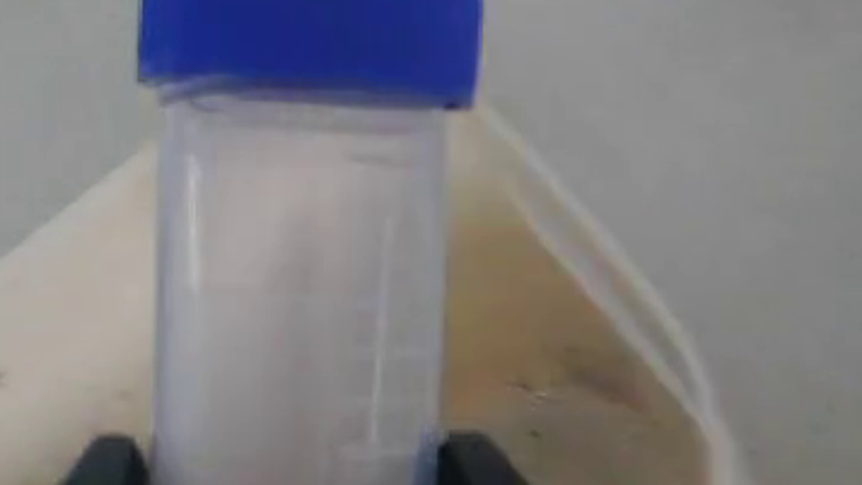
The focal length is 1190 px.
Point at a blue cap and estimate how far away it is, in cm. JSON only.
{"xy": [249, 13], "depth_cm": 9.2}
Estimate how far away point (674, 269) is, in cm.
36.8
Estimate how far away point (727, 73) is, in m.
0.406
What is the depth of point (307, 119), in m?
0.096
